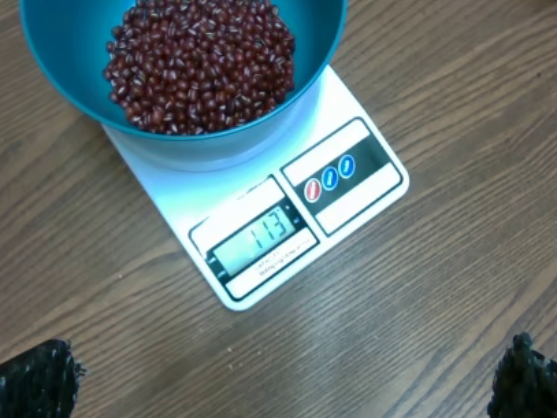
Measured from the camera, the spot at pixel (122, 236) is 31 cm away.
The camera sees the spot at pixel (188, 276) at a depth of 30 cm.
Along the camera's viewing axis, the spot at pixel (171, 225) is 29 cm out.
